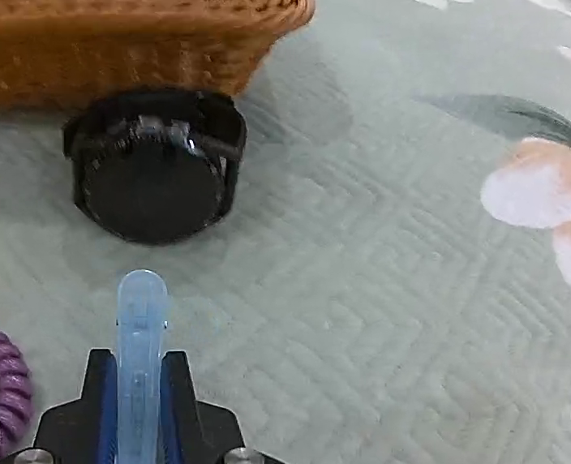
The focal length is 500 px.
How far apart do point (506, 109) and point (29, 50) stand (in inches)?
11.15

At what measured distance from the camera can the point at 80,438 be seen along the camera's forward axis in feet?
0.261

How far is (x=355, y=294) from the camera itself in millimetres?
168

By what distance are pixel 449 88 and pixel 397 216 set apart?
14.8cm

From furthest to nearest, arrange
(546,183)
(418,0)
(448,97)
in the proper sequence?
(418,0) → (448,97) → (546,183)

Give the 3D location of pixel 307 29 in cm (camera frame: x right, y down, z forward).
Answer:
(2.1, -13.7, 32.3)

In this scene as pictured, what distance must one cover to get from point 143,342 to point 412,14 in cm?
39.6

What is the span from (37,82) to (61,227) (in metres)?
0.071

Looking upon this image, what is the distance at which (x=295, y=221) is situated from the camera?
0.187 metres

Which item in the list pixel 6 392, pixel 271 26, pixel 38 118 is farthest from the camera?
pixel 38 118

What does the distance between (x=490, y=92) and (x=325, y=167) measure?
0.177 metres

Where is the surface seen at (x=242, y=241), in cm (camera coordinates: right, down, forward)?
(-1.5, 0.3, 17.5)

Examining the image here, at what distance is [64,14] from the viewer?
147 mm

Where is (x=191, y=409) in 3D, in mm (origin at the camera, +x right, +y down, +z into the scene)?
(-18, 36, 96)

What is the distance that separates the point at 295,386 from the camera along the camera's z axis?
0.140 metres

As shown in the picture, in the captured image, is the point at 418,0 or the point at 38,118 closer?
the point at 38,118

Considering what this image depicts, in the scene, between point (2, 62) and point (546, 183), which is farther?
point (546, 183)

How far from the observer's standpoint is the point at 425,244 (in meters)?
0.194

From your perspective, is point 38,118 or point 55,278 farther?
point 38,118

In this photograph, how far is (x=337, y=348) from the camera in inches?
5.98

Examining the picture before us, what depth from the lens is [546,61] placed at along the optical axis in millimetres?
417

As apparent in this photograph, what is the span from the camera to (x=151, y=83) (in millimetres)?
192
